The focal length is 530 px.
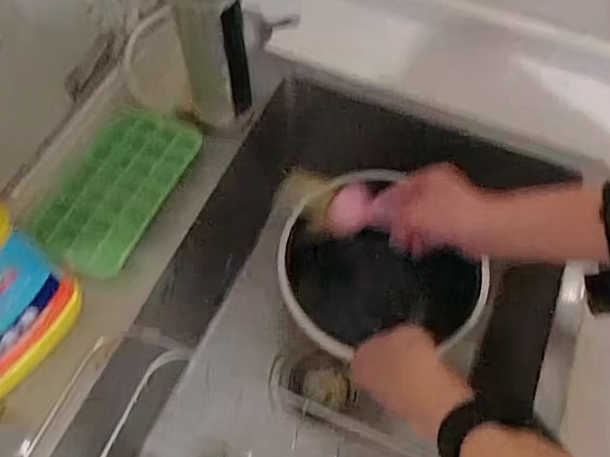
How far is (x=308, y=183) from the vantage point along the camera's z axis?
0.66 meters

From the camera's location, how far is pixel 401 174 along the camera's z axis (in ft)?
2.10

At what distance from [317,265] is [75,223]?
270mm

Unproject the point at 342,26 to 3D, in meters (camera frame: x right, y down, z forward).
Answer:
(0.050, -0.270, 0.713)

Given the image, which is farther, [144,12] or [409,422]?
[144,12]

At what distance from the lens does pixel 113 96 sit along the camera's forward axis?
545mm

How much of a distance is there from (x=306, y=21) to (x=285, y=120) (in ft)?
0.66

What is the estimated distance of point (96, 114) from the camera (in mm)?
536

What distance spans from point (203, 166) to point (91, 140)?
0.11 m

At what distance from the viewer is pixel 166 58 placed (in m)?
0.61

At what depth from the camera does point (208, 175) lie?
56.9 centimetres

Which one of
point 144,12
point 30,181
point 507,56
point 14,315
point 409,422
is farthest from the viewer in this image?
point 507,56

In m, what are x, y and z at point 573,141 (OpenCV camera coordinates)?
(0.294, -0.095, 0.583)

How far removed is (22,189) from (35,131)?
0.189ft

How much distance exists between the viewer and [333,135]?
0.62 metres

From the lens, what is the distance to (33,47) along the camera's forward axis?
0.50 meters

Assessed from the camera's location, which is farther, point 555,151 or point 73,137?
point 555,151

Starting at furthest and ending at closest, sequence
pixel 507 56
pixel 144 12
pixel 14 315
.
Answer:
pixel 507 56
pixel 144 12
pixel 14 315

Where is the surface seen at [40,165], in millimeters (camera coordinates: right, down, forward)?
(-254, -61, 514)

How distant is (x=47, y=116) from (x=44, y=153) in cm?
3.6

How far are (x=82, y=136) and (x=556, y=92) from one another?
0.52 m

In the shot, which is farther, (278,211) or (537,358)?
(278,211)

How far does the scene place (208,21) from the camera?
1.470ft
